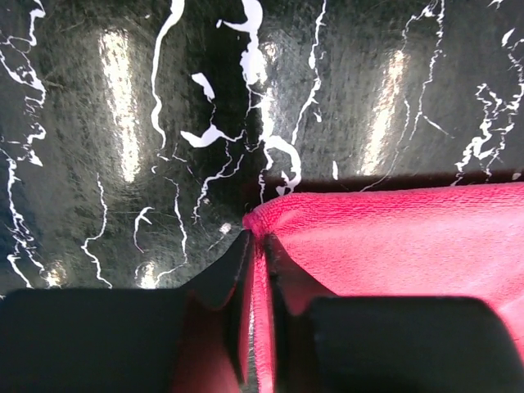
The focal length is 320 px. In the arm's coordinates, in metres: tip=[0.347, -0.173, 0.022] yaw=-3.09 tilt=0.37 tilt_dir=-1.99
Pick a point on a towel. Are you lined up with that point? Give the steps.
Towel: at (450, 241)
Spot straight below the gripper: (255, 226)
Gap right in the picture ≈ 0.110 m
Gap up in the picture ≈ -0.017 m
Picture right, in the arm's axes = (cos(yaw), sin(yaw)) = (cos(-3.09), sin(-3.09)) = (-0.999, -0.052)
Picture up, in the arm's axes = (-sin(yaw), cos(yaw)) = (0.052, -0.999)
Move = gap right × picture right + gap up × picture up = 0.110 × (-0.999, -0.052) + (-0.017) × (0.052, -0.999) = (-0.111, 0.011) m
Target = tip + move = (0.347, -0.173) + (-0.111, 0.011) = (0.236, -0.162) m
Distance to move = √((-0.111)² + 0.011²) = 0.112 m
Lined up (within 0.02 m)? 0.112 ≥ 0.02, so no
